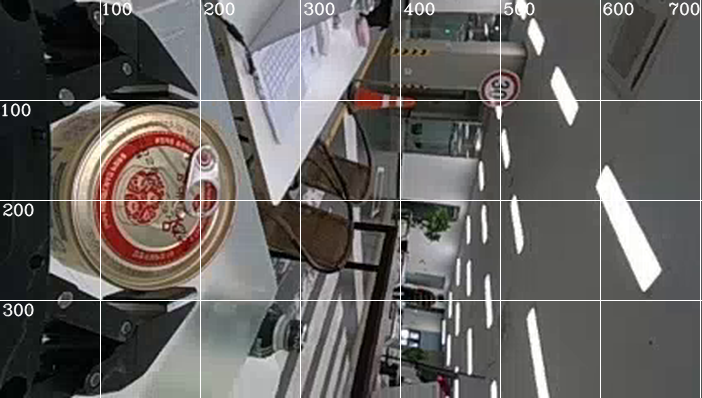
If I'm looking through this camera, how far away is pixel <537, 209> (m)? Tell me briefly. About 5.40 m.
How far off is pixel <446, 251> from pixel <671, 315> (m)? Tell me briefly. Approximately 7.23 m.
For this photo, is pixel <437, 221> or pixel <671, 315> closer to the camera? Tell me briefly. Pretty sure it's pixel <671, 315>.
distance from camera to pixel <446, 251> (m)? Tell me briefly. Pixel <446, 251> sits about 9.65 m away.
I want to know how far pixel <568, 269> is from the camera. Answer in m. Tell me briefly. The camera is 4.12 m from pixel <568, 269>.
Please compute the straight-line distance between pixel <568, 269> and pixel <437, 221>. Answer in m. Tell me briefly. approx 5.46 m
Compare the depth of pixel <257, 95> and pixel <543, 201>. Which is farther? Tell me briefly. Pixel <543, 201>, by depth.
